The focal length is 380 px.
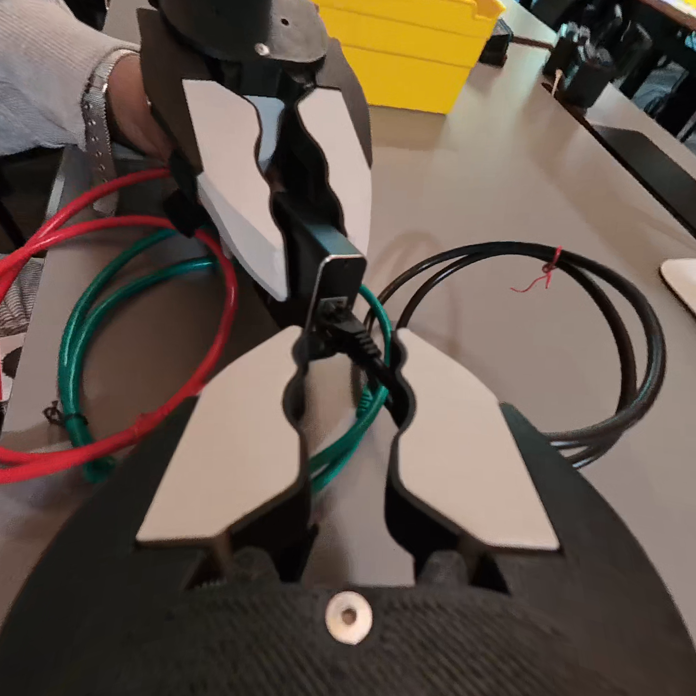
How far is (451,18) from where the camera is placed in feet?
1.187

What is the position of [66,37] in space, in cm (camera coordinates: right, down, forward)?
(-16.1, -17.7, 22.3)

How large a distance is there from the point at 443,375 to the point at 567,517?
45 mm

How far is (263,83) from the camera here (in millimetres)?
177

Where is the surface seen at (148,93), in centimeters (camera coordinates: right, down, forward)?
(-7.6, -9.6, 14.7)

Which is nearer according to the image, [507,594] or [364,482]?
[507,594]

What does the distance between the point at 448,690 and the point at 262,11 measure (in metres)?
0.231

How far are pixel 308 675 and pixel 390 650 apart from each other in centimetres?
1.0

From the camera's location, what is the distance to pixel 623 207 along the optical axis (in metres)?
0.413

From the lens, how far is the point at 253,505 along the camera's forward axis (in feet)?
0.224

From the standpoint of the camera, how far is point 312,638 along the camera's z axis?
0.156 feet

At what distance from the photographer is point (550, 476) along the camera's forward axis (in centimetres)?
7.5

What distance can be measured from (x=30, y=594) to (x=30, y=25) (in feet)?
0.982

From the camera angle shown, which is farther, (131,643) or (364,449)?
(364,449)

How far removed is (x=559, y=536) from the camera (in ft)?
0.211

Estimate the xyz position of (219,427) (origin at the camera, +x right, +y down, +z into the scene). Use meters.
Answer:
(-0.029, 0.018, 0.085)

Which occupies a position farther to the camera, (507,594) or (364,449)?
(364,449)

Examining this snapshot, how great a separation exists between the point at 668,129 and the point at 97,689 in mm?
2623

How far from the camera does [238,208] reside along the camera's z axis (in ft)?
0.484

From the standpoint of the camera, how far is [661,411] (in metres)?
0.256

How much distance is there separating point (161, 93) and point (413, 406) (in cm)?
15.2
